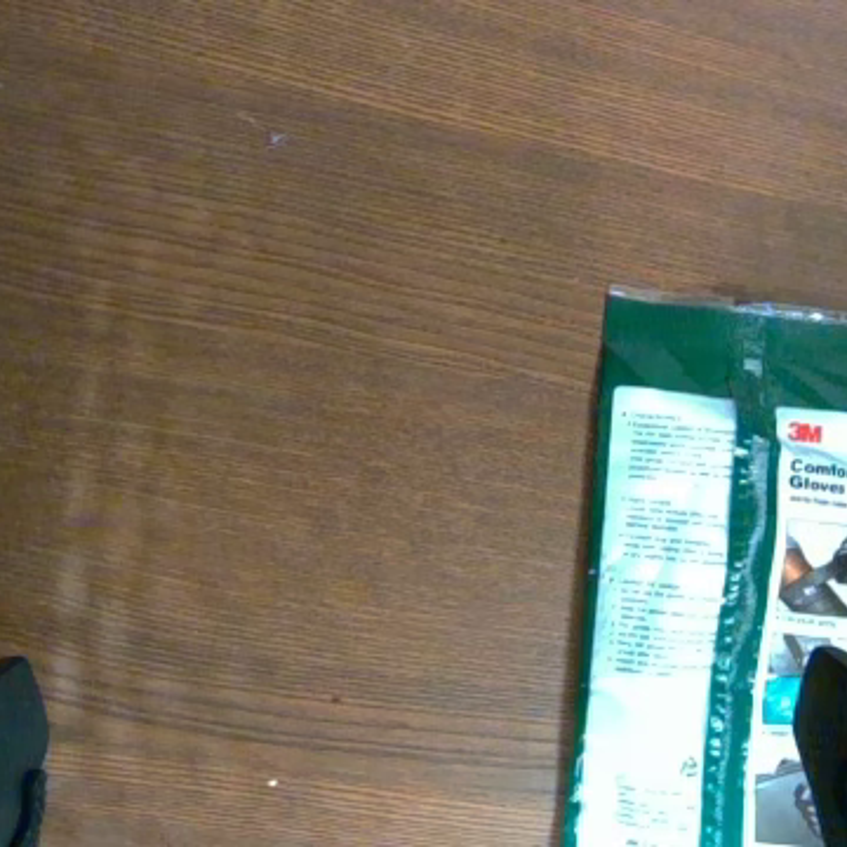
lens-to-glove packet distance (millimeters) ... 315
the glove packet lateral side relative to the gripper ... right
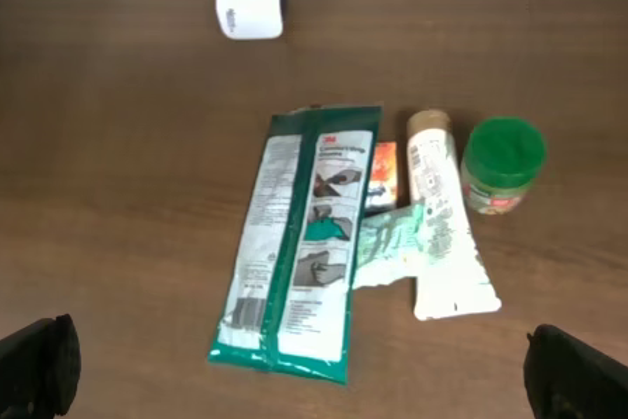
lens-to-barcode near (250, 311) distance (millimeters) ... 436
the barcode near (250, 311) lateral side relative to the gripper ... left
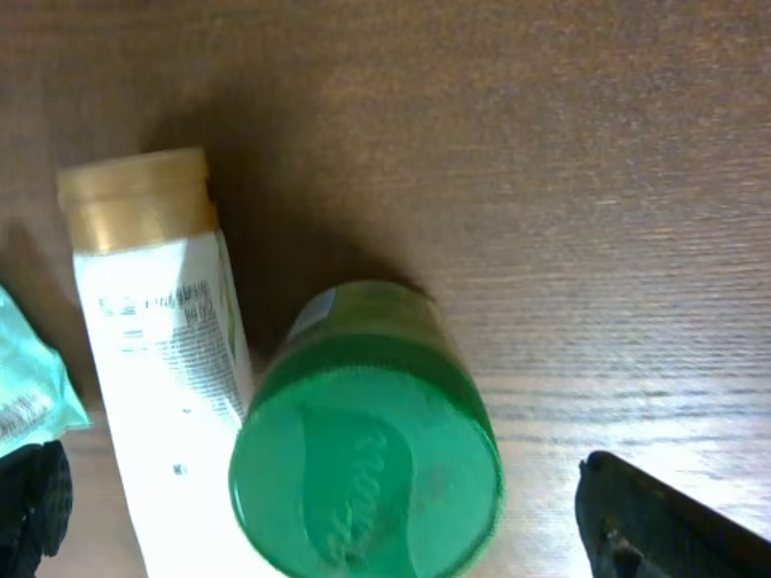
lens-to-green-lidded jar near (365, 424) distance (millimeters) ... 120
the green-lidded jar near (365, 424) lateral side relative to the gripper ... right
